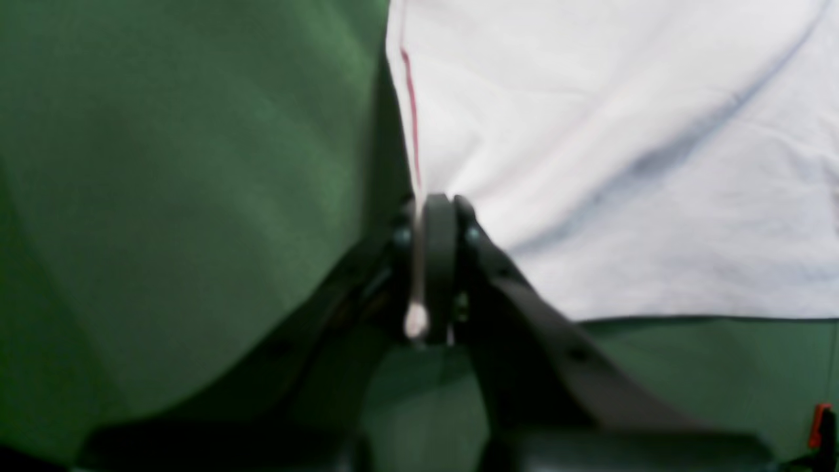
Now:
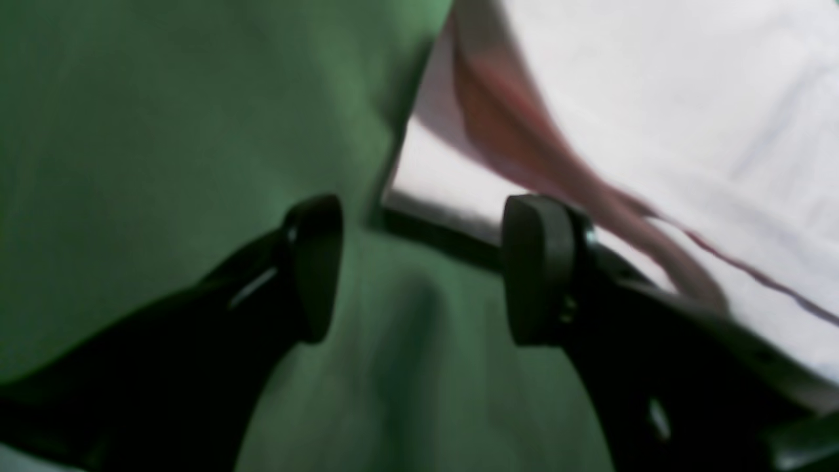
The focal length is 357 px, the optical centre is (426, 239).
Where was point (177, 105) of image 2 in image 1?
[163, 25]
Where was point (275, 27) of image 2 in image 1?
out of view
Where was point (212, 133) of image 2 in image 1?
[194, 44]
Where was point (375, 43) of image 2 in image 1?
out of view
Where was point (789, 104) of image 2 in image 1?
out of view
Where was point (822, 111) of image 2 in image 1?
out of view
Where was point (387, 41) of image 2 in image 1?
out of view
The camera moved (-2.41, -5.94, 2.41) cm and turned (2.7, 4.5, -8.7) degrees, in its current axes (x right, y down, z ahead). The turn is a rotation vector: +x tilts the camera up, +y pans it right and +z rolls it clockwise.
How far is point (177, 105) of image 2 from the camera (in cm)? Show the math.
Match in image 1: (163, 25)
Lens distortion: small
Without the rotation = (163, 25) rotated by (-2.7, -4.5, 8.7) degrees = (162, -5)
Shift in y = -5 - 105 = -110 px
Pixels from centre = -5 - 239 = -244 px
Depth = (focal length * move down - pixels from centre * move ahead) / shift = (357 * (-5.94) - (-244) * 2.41) / (-110) = (-2120.58 - (-588.04)) / (-110) = -1532.54 / (-110) = 13.9 cm
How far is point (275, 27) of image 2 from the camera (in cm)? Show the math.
Match in image 1: out of view, so can't triangulate
Depth: about 14.9 cm
